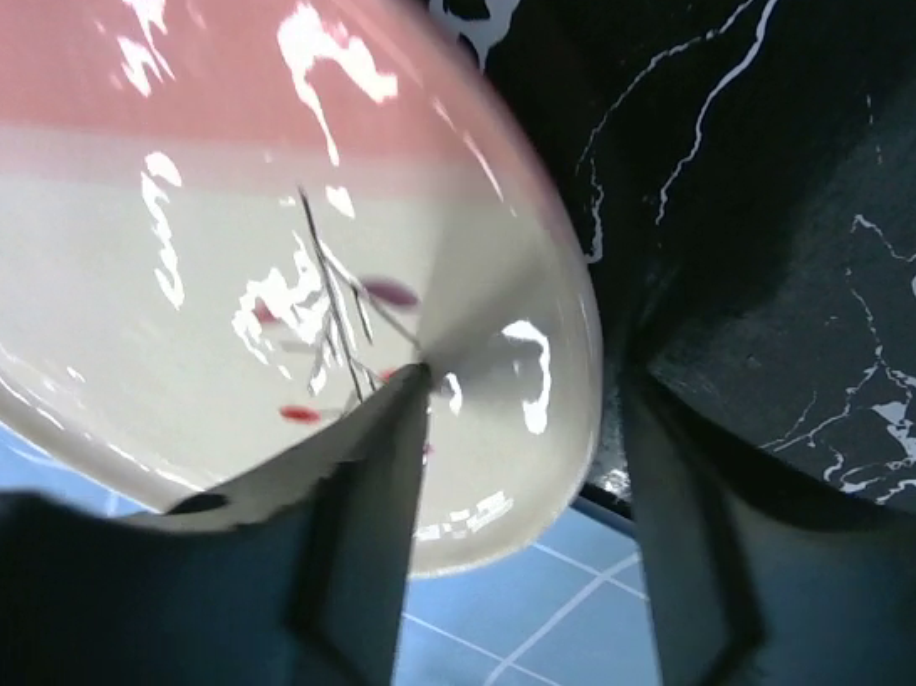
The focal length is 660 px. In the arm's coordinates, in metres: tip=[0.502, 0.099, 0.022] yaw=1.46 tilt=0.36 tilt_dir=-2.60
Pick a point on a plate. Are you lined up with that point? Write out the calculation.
Plate: pixel (264, 198)
Where the gripper would land: (522, 376)
Gap right in the picture ≈ -0.057 m
Gap up in the picture ≈ 0.038 m
Picture right, in the arm's axes = (cos(yaw), sin(yaw)) = (cos(1.46), sin(1.46)) = (0.111, 0.994)
Picture up, in the arm's axes = (-sin(yaw), cos(yaw)) = (-0.994, 0.111)
Move = gap right * picture right + gap up * picture up = -0.057 * (0.111, 0.994) + 0.038 * (-0.994, 0.111) = (-0.044, -0.052) m
Target = tip + move = (0.502, 0.099) + (-0.044, -0.052) = (0.458, 0.047) m
Length of the move = sqrt((-0.044)^2 + (-0.052)^2) = 0.068 m
Lined up (within 0.02 m)? 0.068 >= 0.02, so no
